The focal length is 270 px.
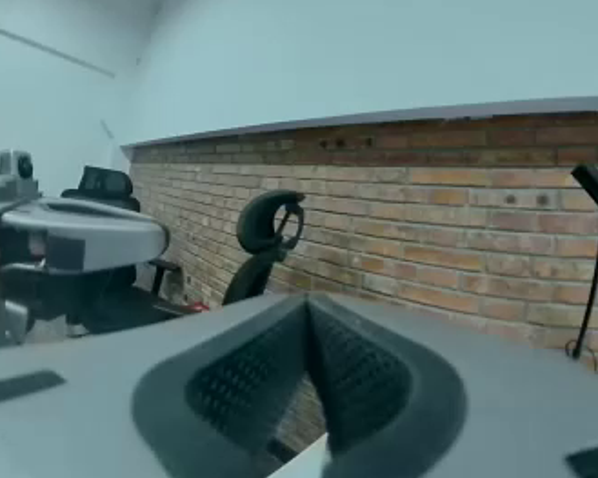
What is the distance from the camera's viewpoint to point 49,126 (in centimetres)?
193.0

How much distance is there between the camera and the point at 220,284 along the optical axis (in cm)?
142.2

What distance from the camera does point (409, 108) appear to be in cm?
66.9

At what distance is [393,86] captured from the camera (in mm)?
693

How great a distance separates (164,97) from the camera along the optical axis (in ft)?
5.832

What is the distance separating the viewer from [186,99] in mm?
1535

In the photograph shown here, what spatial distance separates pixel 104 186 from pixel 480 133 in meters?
1.982

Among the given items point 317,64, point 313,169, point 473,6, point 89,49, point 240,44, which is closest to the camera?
point 473,6

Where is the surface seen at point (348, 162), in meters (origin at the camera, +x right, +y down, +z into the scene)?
(0.180, -0.272, 0.958)

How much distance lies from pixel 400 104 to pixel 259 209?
0.495m

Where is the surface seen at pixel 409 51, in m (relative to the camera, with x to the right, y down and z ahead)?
(0.338, -0.538, 0.648)

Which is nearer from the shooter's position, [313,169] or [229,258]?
[313,169]

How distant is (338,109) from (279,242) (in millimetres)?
468

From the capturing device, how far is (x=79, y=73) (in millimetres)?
1978

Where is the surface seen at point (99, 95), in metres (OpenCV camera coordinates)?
(-2.097, -1.338, 2.188)

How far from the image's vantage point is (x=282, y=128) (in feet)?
3.458

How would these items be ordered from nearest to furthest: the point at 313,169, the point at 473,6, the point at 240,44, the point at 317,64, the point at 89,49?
the point at 473,6
the point at 317,64
the point at 313,169
the point at 240,44
the point at 89,49

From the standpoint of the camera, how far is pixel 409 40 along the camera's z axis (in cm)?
64.3

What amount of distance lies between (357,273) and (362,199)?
254 millimetres

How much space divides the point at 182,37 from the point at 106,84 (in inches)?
47.68

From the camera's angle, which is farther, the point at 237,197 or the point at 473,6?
the point at 237,197

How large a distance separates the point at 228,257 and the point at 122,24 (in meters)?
2.979

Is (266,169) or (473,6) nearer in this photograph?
(473,6)
